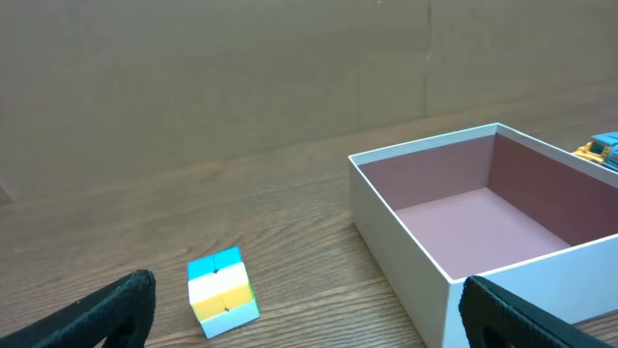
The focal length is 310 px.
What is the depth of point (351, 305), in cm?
28.6
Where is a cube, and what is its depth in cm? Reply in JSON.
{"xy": [222, 298], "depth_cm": 25.9}
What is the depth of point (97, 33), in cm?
47.5
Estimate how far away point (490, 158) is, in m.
0.385
